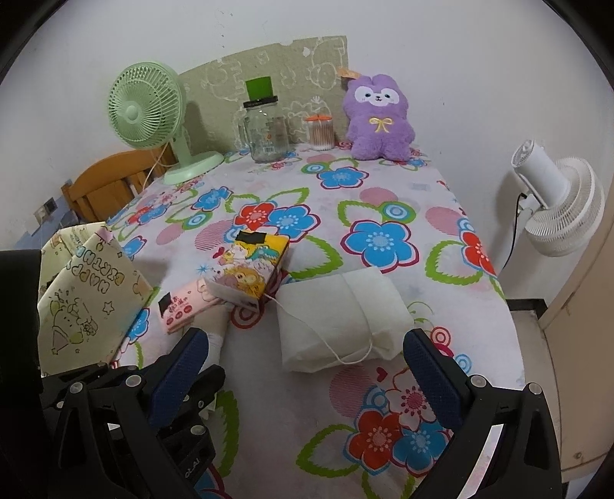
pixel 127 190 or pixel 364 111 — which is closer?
pixel 364 111

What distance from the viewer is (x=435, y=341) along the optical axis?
14.8cm

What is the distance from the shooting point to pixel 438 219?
0.830 ft

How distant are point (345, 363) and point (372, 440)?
54mm

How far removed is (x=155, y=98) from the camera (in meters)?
0.307

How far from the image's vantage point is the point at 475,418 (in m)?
0.045

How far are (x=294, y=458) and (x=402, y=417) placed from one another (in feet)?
0.231

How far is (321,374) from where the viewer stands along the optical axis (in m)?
0.146

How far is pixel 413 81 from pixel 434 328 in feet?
1.772

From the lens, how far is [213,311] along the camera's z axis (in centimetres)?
19.1

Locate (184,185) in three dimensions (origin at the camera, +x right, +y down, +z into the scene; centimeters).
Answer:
(-27.0, -17.4, 46.2)

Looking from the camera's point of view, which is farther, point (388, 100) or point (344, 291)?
point (388, 100)

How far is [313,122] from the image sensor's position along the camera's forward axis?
433 mm

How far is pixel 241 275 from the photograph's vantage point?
184mm

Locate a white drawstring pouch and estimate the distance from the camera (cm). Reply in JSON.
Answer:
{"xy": [338, 311], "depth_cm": 15.1}

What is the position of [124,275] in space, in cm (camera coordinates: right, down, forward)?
(-17.5, 1.3, 18.2)

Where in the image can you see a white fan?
(557, 207)

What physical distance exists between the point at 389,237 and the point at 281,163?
30.3 cm

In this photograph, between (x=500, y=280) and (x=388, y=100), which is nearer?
(x=388, y=100)
